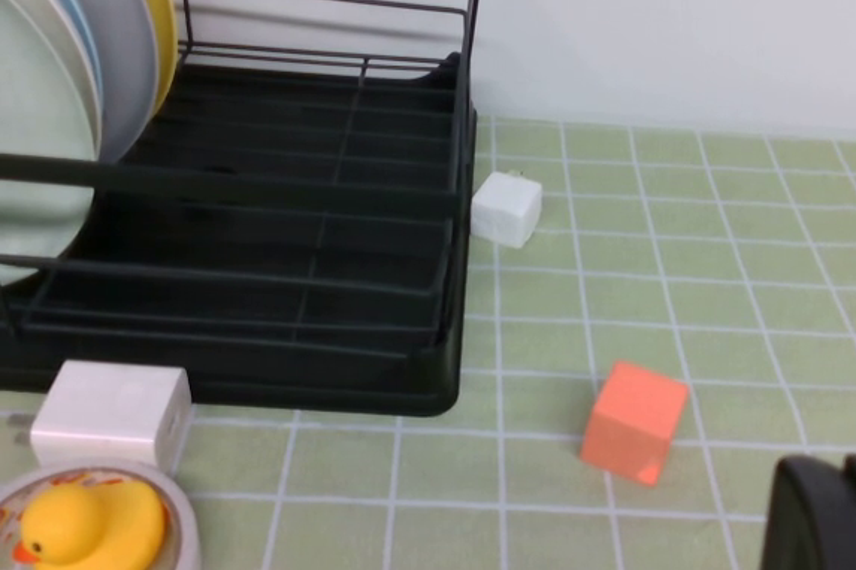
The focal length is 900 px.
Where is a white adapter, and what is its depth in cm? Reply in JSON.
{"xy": [112, 414], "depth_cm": 40.6}
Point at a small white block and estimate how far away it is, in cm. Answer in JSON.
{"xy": [507, 208], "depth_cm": 54.9}
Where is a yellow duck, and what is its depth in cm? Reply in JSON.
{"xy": [90, 536], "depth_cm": 35.4}
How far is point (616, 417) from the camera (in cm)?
41.7
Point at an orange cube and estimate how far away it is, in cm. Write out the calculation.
Position in the image: (635, 421)
Edge pixels: (615, 473), (651, 372)
Size in pixels = sqrt((651 - 615)^2 + (473 - 372)^2) = 107 px
Actual size: about 5.2 cm
Depth = focal length * actual size / size in pixels = 900 * 5.2 / 107 = 43.7 cm
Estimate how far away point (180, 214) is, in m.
0.532
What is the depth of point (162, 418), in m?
0.408
